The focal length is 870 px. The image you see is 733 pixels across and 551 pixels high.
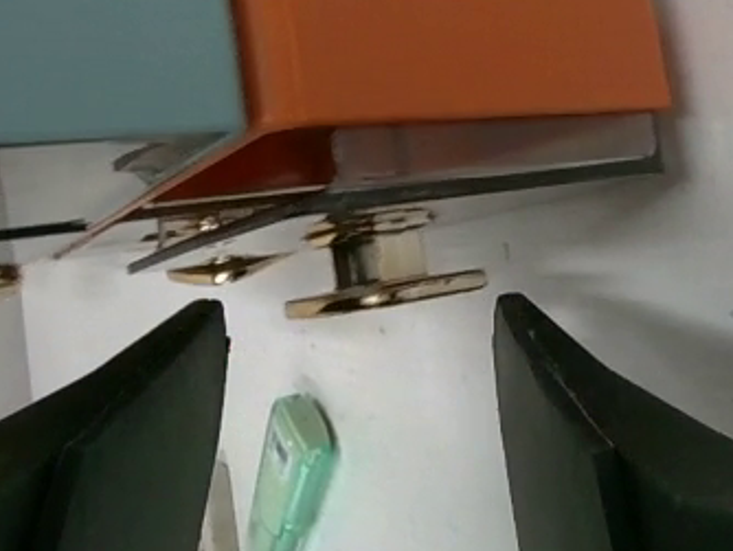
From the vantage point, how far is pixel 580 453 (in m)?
0.082

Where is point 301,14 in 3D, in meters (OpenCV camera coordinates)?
(-0.008, -0.032, 0.103)

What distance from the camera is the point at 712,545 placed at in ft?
0.158

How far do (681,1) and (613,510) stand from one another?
97 millimetres

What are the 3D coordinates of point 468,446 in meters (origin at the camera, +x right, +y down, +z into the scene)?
(0.024, 0.040, 0.208)

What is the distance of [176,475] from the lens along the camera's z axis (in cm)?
11.3

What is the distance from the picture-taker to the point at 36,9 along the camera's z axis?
89 millimetres

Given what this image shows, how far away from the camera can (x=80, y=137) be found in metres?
0.091

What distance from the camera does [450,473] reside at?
0.216 m

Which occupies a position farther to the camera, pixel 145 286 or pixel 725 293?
pixel 145 286

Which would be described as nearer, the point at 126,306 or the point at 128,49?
the point at 128,49

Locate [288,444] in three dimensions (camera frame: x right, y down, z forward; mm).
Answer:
(-23, 51, 268)

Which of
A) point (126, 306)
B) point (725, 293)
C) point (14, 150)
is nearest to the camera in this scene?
point (14, 150)

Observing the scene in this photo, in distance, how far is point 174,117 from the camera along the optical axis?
9.6 centimetres

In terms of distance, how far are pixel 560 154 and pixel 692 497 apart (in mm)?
73

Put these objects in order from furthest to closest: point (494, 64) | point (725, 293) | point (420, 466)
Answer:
1. point (420, 466)
2. point (725, 293)
3. point (494, 64)

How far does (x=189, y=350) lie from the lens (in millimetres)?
120

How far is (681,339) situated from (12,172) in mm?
107

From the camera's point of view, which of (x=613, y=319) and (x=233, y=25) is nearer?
(x=233, y=25)

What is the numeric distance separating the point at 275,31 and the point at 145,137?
0.020m

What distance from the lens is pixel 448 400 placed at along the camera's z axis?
0.699ft

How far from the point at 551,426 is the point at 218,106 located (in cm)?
5.1

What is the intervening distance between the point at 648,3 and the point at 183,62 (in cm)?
7.7
